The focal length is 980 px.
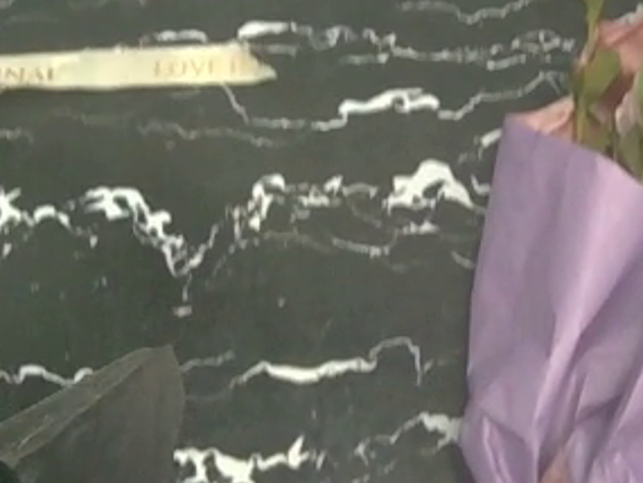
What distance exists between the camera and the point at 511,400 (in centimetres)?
37.3

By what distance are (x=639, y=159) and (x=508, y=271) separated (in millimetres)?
82

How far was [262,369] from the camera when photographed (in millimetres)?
444

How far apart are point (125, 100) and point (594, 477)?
30.1cm

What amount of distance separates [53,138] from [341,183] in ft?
0.47

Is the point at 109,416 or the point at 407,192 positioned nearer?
the point at 109,416

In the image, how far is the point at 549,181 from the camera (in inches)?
15.96

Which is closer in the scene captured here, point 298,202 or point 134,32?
point 298,202

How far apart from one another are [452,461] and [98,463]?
1.050ft

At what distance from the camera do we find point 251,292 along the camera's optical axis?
0.46 meters

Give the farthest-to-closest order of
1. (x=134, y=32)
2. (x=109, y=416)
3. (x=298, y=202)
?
(x=134, y=32) > (x=298, y=202) > (x=109, y=416)

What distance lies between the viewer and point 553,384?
14.36 inches

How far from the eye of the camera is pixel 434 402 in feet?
1.42

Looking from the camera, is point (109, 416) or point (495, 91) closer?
point (109, 416)

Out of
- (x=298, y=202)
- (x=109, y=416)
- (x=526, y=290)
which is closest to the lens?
(x=109, y=416)

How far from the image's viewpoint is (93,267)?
18.53 inches

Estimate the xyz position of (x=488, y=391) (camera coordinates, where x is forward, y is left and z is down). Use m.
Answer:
(0.384, -0.067, 0.060)

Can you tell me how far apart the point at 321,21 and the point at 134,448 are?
433 mm

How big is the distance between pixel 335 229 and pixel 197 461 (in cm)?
12.7

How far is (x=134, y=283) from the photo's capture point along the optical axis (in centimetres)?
46.6

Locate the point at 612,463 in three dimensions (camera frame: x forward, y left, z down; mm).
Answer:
(363, -112, 85)

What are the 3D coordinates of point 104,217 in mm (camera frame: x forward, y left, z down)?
(483, 100, -11)

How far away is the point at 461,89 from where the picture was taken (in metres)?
0.52
